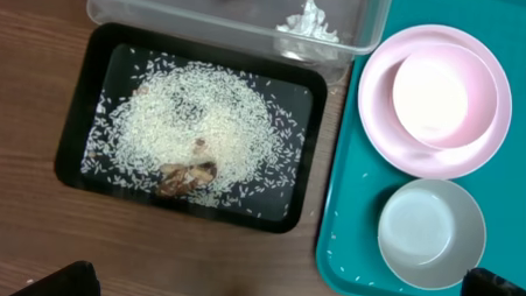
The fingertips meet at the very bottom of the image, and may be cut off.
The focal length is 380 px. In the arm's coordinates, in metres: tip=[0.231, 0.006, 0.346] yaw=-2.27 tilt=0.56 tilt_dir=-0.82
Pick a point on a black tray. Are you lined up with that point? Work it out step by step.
Black tray: pixel (69, 124)
Where the gripper would land: (256, 206)
Gap right in the image ~ -0.205 m
Gap up in the image ~ 0.088 m
Image right, in the arm's axes = (cos(yaw), sin(yaw)) = (cos(-2.27), sin(-2.27)) = (-0.644, -0.765)
Image up, in the arm's axes = (-sin(yaw), cos(yaw)) = (0.765, -0.644)
Move = gap right * image right + gap up * image up = -0.205 * (-0.644, -0.765) + 0.088 * (0.765, -0.644) = (0.199, 0.100) m
New position = tip + move = (0.231, 0.006) + (0.199, 0.100) = (0.430, 0.106) m
Distance to move = sqrt(0.199**2 + 0.100**2) = 0.223 m
Lined up (within 0.02 m)? 0.223 >= 0.02, so no
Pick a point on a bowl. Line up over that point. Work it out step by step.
Bowl: pixel (432, 233)
Where the gripper would land: (256, 206)
Gap right in the image ~ 0.208 m
Gap up in the image ~ -0.030 m
Image right, in the arm's axes = (cos(yaw), sin(yaw)) = (cos(-2.27), sin(-2.27)) = (-0.644, -0.765)
Image up, in the arm's axes = (-sin(yaw), cos(yaw)) = (0.765, -0.644)
Move = gap right * image right + gap up * image up = 0.208 * (-0.644, -0.765) + (-0.030) * (0.765, -0.644) = (-0.157, -0.140) m
New position = tip + move = (0.231, 0.006) + (-0.157, -0.140) = (0.074, -0.134) m
Distance to move = sqrt((-0.157)**2 + (-0.140)**2) = 0.210 m
Lined up already (within 0.02 m)? 0.210 >= 0.02, so no
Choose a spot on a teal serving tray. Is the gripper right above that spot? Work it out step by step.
Teal serving tray: pixel (362, 253)
Where the gripper would land: (256, 206)
Gap right in the image ~ 0.125 m
Gap up in the image ~ -0.054 m
Image right, in the arm's axes = (cos(yaw), sin(yaw)) = (cos(-2.27), sin(-2.27)) = (-0.644, -0.765)
Image up, in the arm's axes = (-sin(yaw), cos(yaw)) = (0.765, -0.644)
Move = gap right * image right + gap up * image up = 0.125 * (-0.644, -0.765) + (-0.054) * (0.765, -0.644) = (-0.122, -0.061) m
New position = tip + move = (0.231, 0.006) + (-0.122, -0.061) = (0.109, -0.055) m
Distance to move = sqrt((-0.122)**2 + (-0.061)**2) = 0.136 m
Lined up (within 0.02 m)? 0.136 >= 0.02, so no
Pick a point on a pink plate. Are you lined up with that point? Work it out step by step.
Pink plate: pixel (376, 106)
Where the gripper would land: (256, 206)
Gap right in the image ~ 0.140 m
Gap up in the image ~ 0.120 m
Image right, in the arm's axes = (cos(yaw), sin(yaw)) = (cos(-2.27), sin(-2.27)) = (-0.644, -0.765)
Image up, in the arm's axes = (-sin(yaw), cos(yaw)) = (0.765, -0.644)
Move = gap right * image right + gap up * image up = 0.140 * (-0.644, -0.765) + 0.120 * (0.765, -0.644) = (0.002, -0.184) m
New position = tip + move = (0.231, 0.006) + (0.002, -0.184) = (0.233, -0.178) m
Distance to move = sqrt(0.002**2 + (-0.184)**2) = 0.184 m
Lined up (within 0.02 m)? 0.184 >= 0.02, so no
